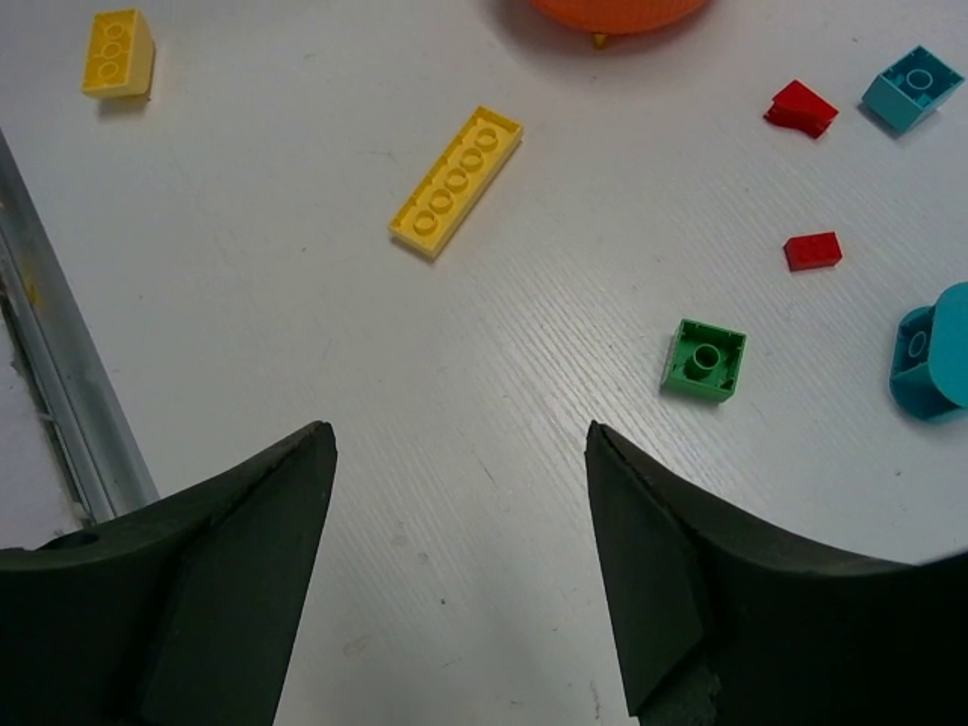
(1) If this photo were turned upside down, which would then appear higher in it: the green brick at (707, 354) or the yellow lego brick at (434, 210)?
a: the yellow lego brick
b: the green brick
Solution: b: the green brick
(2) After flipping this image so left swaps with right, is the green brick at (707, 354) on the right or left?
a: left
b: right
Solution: a: left
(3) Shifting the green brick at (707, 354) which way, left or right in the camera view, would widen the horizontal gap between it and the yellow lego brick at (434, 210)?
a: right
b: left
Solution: a: right
